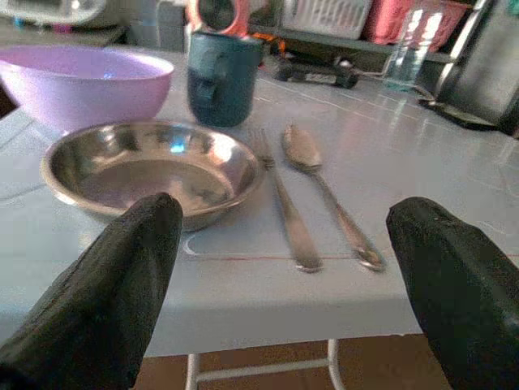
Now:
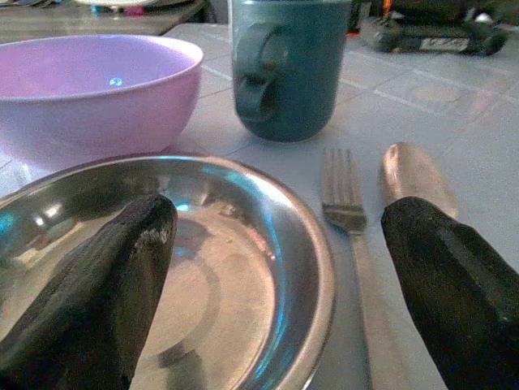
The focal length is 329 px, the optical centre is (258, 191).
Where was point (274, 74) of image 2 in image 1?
[219, 81]
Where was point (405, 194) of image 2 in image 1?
[295, 149]
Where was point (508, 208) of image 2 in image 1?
[348, 160]
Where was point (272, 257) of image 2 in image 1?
[228, 172]
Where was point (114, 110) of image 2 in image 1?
[132, 91]
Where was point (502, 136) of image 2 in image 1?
[350, 131]
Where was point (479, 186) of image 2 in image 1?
[335, 151]
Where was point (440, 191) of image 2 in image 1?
[313, 148]
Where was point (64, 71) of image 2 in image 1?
[63, 70]
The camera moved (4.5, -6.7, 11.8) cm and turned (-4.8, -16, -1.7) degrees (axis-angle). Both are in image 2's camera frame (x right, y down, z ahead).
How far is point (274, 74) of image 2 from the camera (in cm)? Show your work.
Same point in image 1: (219, 81)
Lens distortion: small
With the camera's turn undone = (219, 81) rotated by (4.8, 16, 1.7) degrees = (316, 49)
Shift in x = 316 − 274 = 42 px
Pixels from centre = 316 − 258 = 58 px
Depth = (focal length × move right − pixels from centre × move ahead) ÷ shift = (329 × 4.5 − 58 × 11.8) ÷ 42 = (1480.5 − 684.4) ÷ 42 = 796.1 ÷ 42 = 19.0 cm
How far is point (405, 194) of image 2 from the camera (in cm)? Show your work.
Same point in image 1: (295, 149)
Lens distortion: small
With the camera's turn undone = (295, 149) rotated by (4.8, 16, 1.7) degrees = (397, 119)
Shift in y = 119 − 194 = -75 px
Pixels from centre = 119 − 191 = -72 px
Depth = (focal length × move down − pixels from centre × move ahead) ÷ shift = (329 × (-6.7) − (-72) × 11.8) ÷ (-75) = (-2204.3 − (-849.6)) ÷ (-75) = -1354.7 ÷ (-75) = 18.1 cm
